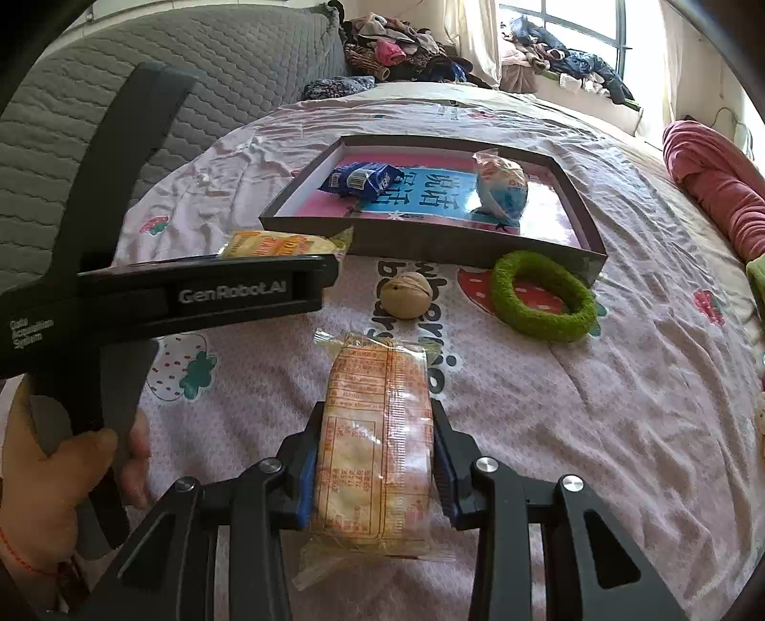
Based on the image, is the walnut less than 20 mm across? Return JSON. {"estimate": false}
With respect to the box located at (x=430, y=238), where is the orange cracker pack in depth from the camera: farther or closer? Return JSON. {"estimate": "closer"}
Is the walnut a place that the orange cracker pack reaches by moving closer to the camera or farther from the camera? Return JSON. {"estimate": "farther"}
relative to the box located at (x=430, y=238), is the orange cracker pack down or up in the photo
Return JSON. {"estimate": "down"}
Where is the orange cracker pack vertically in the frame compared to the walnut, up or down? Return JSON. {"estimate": "down"}
